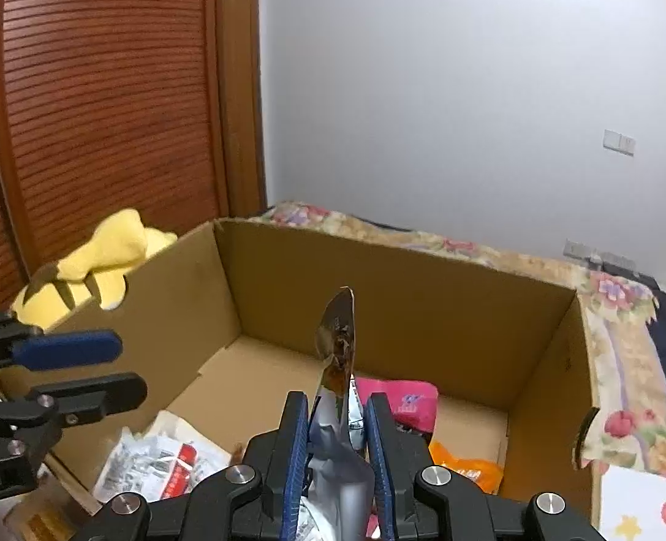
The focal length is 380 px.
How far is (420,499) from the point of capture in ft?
0.233

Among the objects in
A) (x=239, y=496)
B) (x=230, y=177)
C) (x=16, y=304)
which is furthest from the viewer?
(x=230, y=177)

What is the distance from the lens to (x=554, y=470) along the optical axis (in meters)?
0.141

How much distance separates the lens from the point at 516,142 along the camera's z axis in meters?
1.602

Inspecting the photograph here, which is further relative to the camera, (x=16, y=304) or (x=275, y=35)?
(x=275, y=35)

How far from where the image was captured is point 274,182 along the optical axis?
91.89 inches

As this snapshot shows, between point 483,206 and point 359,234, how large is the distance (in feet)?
2.967

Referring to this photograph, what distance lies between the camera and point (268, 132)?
7.178 feet

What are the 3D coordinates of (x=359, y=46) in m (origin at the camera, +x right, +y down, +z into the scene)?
(0.136, -1.171, 1.713)

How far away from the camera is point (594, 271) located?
103.8 cm

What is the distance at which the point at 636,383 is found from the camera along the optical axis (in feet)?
2.047

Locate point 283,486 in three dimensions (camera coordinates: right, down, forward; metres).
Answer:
(-0.011, 0.047, 0.073)

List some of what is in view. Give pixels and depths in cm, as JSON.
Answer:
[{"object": "silver pouch", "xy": [336, 364], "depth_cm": 11.6}, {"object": "box", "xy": [406, 298], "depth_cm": 27.6}, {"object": "slatted wardrobe door", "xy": [99, 82], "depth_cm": 71.4}]

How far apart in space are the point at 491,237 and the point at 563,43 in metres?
1.100

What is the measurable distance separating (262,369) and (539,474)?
24.9 centimetres

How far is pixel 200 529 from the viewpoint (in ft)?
0.184

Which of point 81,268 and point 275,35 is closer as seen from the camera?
point 81,268

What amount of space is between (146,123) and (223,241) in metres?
0.784
